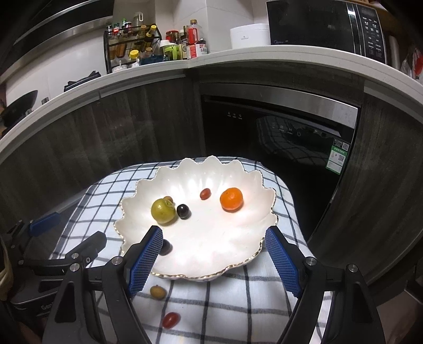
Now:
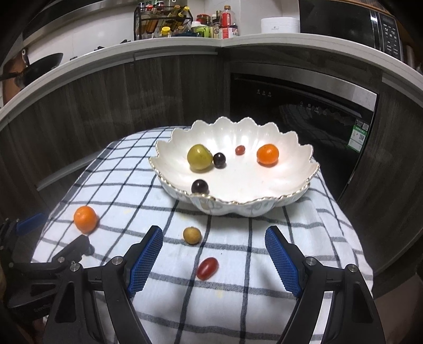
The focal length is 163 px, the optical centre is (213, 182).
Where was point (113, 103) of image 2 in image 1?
[87, 144]
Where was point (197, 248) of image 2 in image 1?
[163, 302]
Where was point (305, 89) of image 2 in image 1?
[276, 109]
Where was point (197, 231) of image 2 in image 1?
[162, 289]
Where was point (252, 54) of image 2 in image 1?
[219, 73]
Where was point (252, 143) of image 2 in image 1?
[217, 185]
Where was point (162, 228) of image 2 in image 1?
hidden
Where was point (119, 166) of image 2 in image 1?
[97, 216]
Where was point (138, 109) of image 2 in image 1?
[111, 146]
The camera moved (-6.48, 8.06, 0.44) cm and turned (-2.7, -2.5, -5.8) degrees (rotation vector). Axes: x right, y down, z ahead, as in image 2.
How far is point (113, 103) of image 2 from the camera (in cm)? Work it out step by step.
In image 1: (87, 144)
Lens distortion: too large to triangulate
Estimated depth ≈ 46.4 cm
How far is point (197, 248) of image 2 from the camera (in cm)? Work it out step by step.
In image 1: (163, 302)
Lens distortion: too large to triangulate
Estimated depth ≈ 19.6 cm
